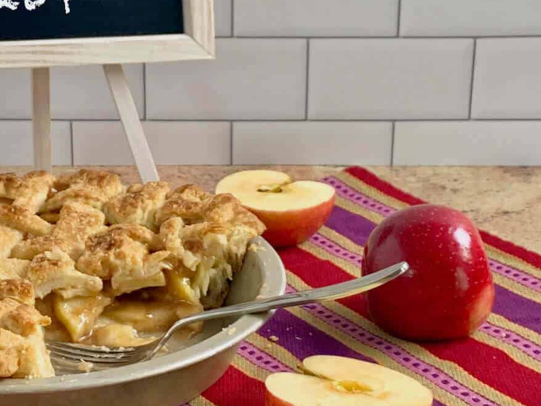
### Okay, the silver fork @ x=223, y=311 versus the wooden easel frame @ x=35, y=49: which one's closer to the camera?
The silver fork is closer.

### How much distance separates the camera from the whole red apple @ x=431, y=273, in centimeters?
It's roughly 87.3 cm from the lens.

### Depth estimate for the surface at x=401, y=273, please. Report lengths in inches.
Close to 33.4 in.

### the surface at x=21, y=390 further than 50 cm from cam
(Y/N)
Y

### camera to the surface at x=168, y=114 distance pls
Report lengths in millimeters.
The camera is 1165 mm from the surface at x=168, y=114.

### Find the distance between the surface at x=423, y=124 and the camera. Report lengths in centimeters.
It's roughly 117.0 cm from the lens.

